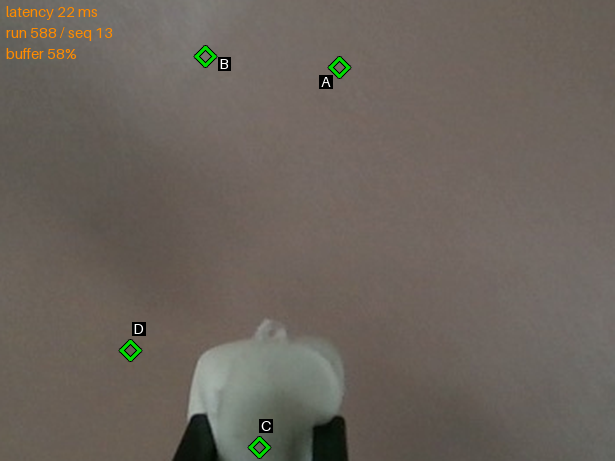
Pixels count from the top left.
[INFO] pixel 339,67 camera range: 29.0 centimeters
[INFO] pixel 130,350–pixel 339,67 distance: 15.8 centimeters
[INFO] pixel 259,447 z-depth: 15.0 centimeters
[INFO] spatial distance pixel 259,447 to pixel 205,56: 19.2 centimeters
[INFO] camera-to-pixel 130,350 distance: 30.9 centimeters
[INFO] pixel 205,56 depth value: 29.3 centimeters
